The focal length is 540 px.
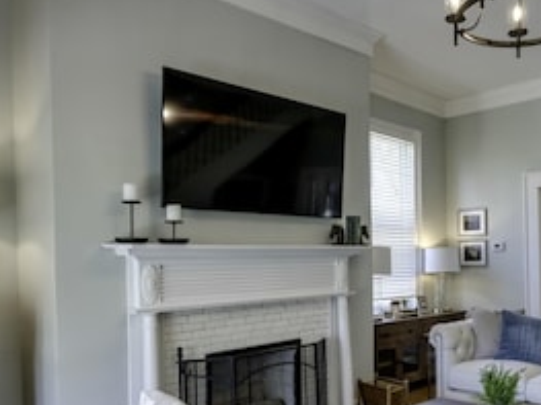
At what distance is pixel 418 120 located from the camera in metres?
6.00

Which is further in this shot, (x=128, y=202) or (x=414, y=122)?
(x=414, y=122)

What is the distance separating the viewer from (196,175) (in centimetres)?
359

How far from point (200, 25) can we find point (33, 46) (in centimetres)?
95

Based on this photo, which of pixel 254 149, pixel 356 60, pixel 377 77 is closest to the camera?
pixel 254 149

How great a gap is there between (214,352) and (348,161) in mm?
1866

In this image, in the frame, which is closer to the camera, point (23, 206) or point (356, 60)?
point (23, 206)

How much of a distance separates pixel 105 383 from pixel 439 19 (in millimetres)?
3493

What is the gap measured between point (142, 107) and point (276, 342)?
5.66 feet

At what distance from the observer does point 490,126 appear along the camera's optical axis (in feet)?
19.1

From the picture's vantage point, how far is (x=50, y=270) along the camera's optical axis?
10.5 feet

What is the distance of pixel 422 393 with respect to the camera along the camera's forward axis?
16.6 feet

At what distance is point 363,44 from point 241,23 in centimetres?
113

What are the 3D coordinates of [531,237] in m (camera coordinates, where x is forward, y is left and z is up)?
(5.30, -2.80, -0.36)

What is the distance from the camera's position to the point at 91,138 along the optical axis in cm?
335

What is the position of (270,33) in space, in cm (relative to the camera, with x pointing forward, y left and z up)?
(410, -5, 119)

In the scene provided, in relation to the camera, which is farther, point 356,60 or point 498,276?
point 498,276

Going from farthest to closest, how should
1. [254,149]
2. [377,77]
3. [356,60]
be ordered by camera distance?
[377,77]
[356,60]
[254,149]

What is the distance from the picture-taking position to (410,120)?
19.4ft

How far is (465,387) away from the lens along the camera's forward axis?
3862 mm

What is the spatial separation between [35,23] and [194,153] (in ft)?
3.42

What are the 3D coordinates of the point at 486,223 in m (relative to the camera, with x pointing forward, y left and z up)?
(5.74, -2.46, -0.22)

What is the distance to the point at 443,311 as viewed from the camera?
5.66 m
